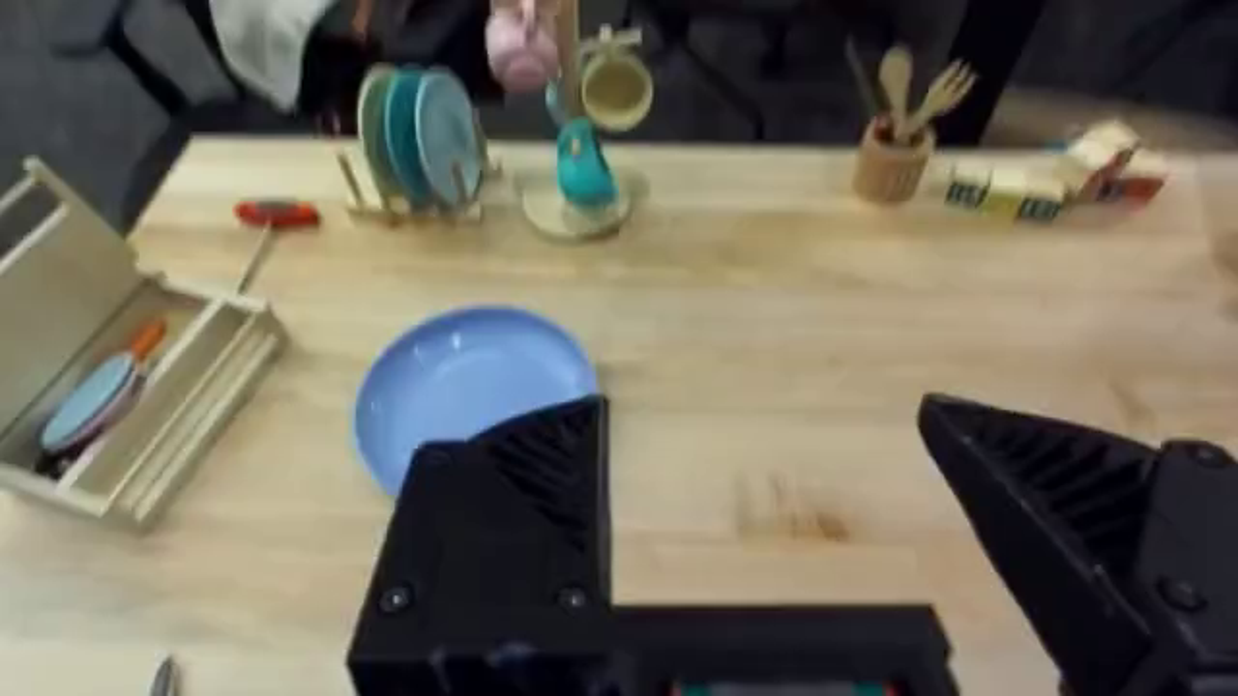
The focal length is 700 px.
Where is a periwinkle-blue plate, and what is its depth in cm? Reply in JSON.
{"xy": [467, 377], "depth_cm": 54.8}
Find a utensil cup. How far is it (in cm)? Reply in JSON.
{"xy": [894, 163], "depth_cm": 61.4}
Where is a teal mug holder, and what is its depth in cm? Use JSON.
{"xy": [583, 163], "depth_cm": 58.1}
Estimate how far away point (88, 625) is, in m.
0.45
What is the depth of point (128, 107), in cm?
233.3
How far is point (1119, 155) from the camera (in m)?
0.60
